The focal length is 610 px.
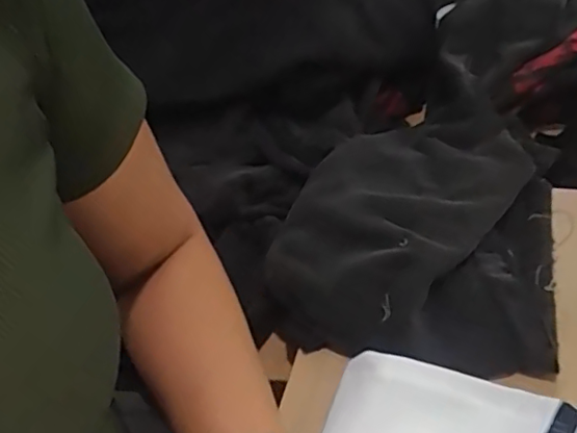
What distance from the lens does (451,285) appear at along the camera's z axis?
1.521 feet

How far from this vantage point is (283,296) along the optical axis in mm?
500

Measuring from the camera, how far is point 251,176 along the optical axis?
0.607 meters

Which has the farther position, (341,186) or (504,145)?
(504,145)

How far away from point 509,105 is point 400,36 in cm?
16.2

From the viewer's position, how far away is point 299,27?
2.082 ft

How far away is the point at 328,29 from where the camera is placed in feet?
2.115

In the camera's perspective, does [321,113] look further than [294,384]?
Yes

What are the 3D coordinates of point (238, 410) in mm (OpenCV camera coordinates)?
(-29, 113, 363)

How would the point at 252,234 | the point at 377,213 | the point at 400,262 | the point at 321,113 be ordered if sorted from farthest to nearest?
the point at 321,113, the point at 252,234, the point at 377,213, the point at 400,262

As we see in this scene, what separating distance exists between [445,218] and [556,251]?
0.107 meters

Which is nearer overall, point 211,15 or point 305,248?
point 305,248

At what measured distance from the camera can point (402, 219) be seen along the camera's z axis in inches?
20.49

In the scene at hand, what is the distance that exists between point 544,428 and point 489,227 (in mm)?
179

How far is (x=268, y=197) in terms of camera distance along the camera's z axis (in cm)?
60.1

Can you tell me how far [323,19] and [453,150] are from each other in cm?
19.5

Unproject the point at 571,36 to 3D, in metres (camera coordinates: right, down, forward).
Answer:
(0.316, -0.201, 0.659)

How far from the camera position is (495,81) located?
2.231 feet

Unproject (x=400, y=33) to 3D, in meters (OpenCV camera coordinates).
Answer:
(0.137, -0.223, 0.741)

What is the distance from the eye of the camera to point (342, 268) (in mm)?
485

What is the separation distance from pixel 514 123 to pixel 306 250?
1.028 feet

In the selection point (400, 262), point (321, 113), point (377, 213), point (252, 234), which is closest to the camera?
point (400, 262)

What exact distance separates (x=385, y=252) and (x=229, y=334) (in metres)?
0.159
